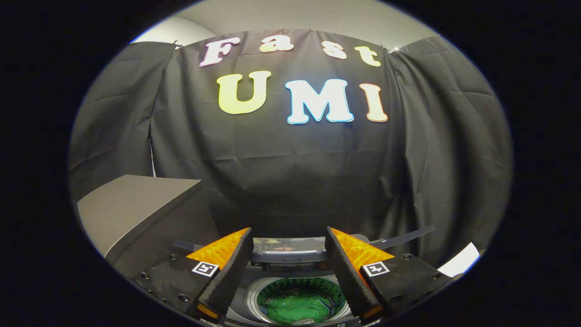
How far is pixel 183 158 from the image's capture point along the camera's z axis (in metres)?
0.740

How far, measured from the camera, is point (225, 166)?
2.549 ft

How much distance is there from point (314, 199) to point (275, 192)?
218 mm

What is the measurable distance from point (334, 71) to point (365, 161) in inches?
25.17

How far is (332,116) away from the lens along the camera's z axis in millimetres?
737

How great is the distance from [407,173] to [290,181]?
0.661m

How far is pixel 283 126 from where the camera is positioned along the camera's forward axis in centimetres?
77.2

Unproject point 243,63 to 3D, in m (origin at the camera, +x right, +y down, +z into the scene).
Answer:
(-0.294, -0.729, 0.728)

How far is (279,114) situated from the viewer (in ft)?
2.528

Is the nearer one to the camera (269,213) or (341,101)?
(341,101)

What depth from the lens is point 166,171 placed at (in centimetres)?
69.6

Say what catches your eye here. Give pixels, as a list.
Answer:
- green garment (296, 309)
- raised lid (289, 254)
- dark flat strip (405, 238)
- grey tabletop (130, 209)
- washing machine (251, 295)
- white sheet (459, 262)

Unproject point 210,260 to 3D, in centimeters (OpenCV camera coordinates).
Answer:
(-5.4, 7.3, 7.1)

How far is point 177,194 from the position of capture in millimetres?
202

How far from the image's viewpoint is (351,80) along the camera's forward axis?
726mm

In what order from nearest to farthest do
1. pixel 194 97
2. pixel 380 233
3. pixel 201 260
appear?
pixel 201 260 → pixel 194 97 → pixel 380 233

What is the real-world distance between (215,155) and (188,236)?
646 millimetres

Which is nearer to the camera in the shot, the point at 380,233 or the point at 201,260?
the point at 201,260
